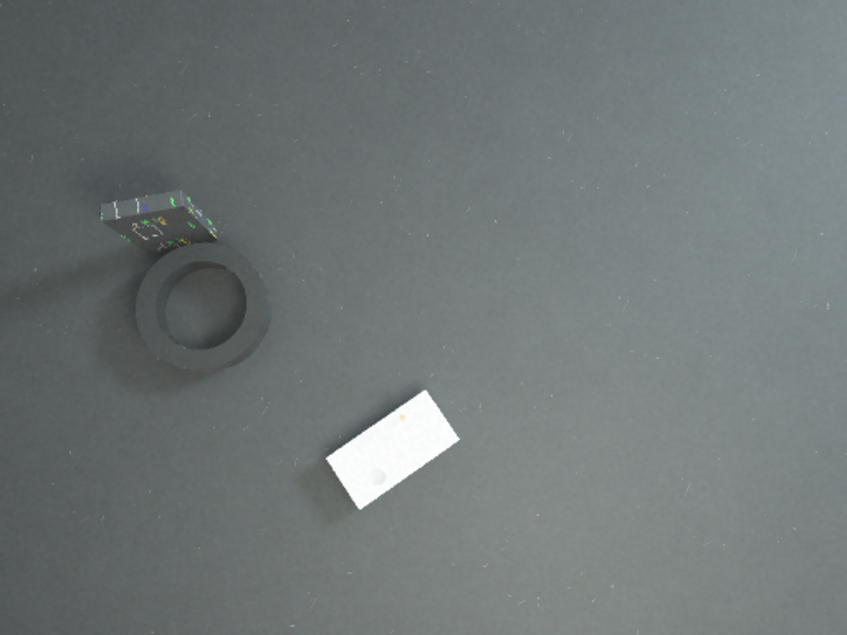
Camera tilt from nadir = 10 degrees
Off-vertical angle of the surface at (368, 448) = 90 degrees
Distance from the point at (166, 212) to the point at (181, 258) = 63 mm
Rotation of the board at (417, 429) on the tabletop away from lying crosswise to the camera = 34 degrees
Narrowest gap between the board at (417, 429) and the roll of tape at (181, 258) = 110 mm
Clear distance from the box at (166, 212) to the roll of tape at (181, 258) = 7 mm
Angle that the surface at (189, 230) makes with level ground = 90 degrees
